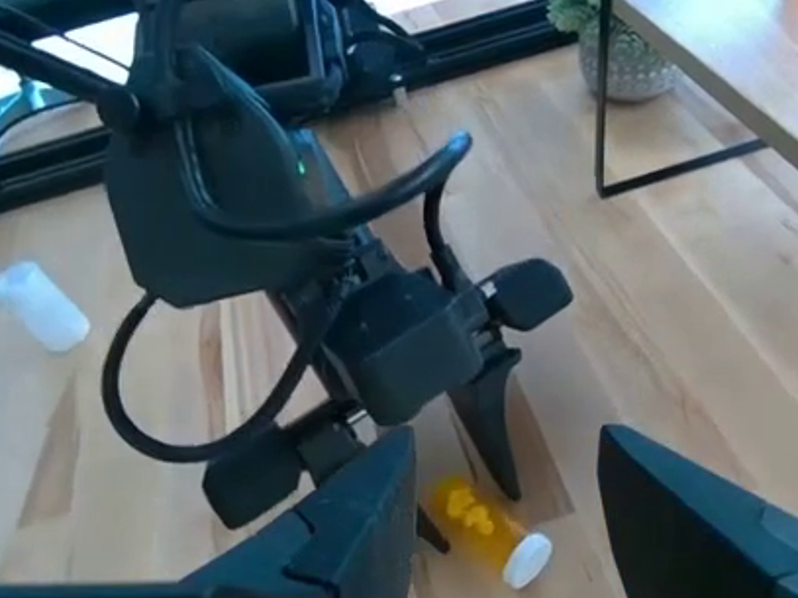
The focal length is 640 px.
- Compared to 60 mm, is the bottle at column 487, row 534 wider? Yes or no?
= no
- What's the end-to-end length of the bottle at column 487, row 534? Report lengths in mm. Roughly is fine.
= 69
